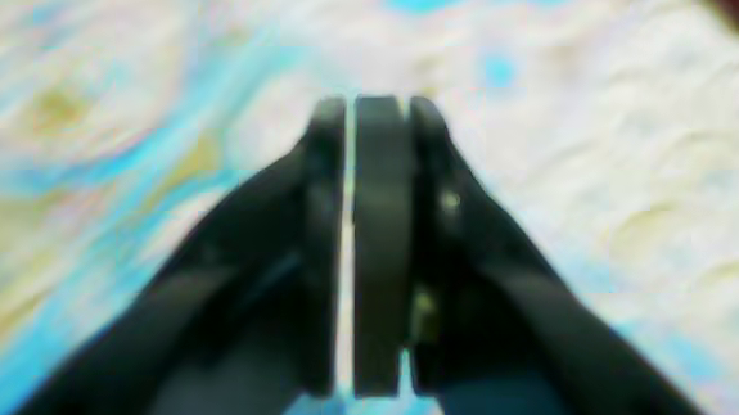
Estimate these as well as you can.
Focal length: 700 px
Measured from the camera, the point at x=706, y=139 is 211 millimetres away.
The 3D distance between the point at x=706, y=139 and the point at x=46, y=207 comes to 191 millimetres.
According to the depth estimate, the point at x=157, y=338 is 72 millimetres from the camera.
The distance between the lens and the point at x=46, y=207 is 187 millimetres.
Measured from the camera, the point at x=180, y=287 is 79 millimetres away.
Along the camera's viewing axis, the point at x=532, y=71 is 207 millimetres out.
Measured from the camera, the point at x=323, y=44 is 200 millimetres away.
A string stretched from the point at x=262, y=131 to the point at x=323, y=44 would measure 31 millimetres.
